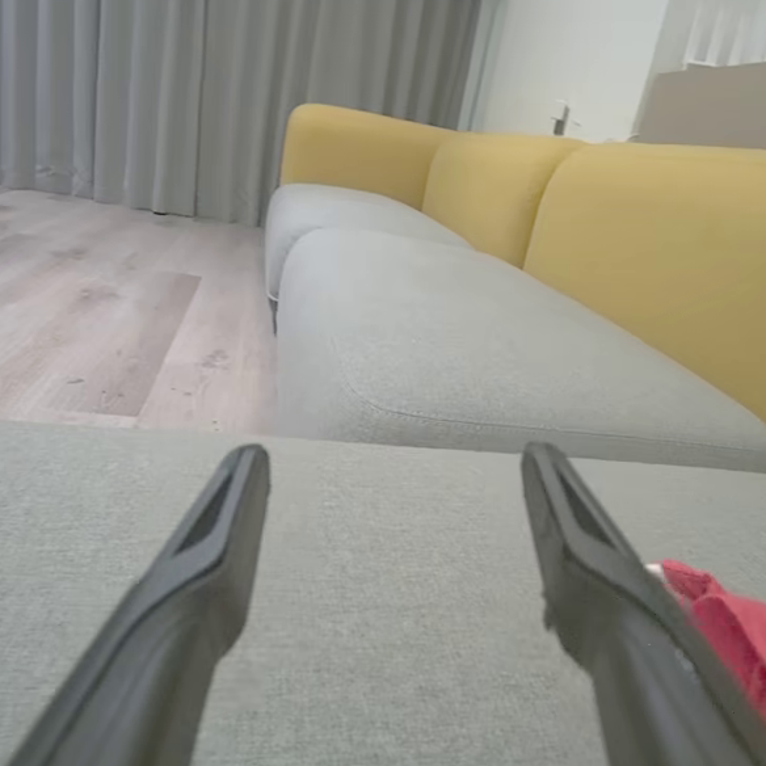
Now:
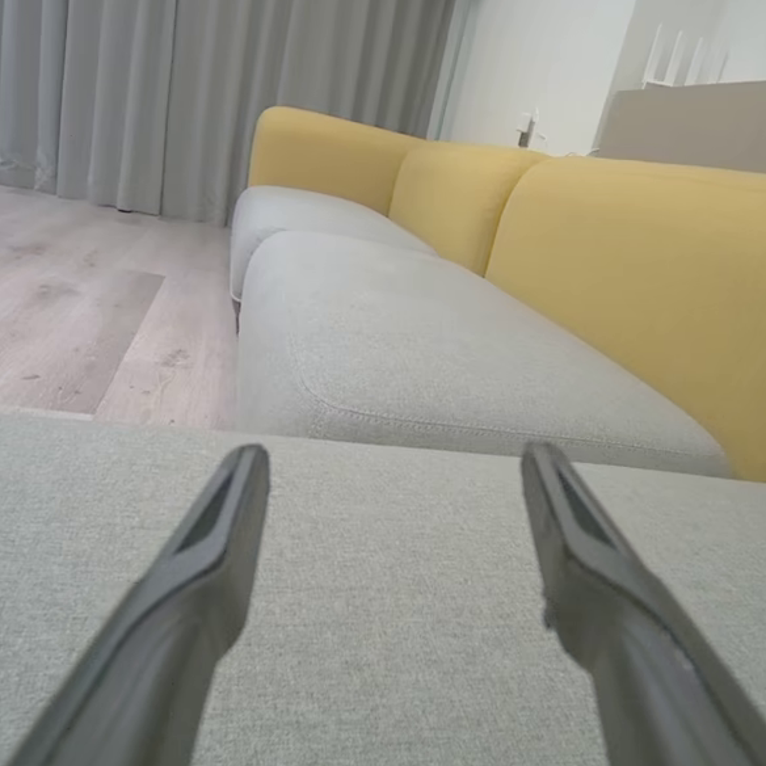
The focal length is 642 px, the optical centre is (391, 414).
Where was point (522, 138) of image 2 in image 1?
[557, 126]
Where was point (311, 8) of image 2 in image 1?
[339, 3]
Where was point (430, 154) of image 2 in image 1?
[463, 145]
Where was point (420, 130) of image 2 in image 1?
[451, 122]
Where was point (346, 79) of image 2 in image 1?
[376, 73]
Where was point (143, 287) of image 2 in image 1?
[181, 289]
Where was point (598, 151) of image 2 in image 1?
[638, 136]
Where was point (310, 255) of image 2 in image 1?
[347, 252]
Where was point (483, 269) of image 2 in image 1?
[521, 261]
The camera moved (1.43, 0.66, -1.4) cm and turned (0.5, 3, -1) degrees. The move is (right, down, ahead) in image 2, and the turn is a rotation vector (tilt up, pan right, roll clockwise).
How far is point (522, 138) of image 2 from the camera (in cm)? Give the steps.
In image 1: (557, 126)
Lens distortion: small
With the camera's turn undone = (557, 126) rotated by (-0.5, -3, 1) degrees = (526, 139)
Parallax in x = 526 - 522 = 4 px, too small to triangulate
Depth ~ 233.3 cm
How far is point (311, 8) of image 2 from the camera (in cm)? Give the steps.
In image 1: (339, 3)
Lens distortion: small
With the camera's turn undone = (339, 3) rotated by (-0.5, -3, 1) degrees = (313, 8)
Parallax in x = 313 - 311 = 2 px, too small to triangulate
Depth ~ 320.2 cm
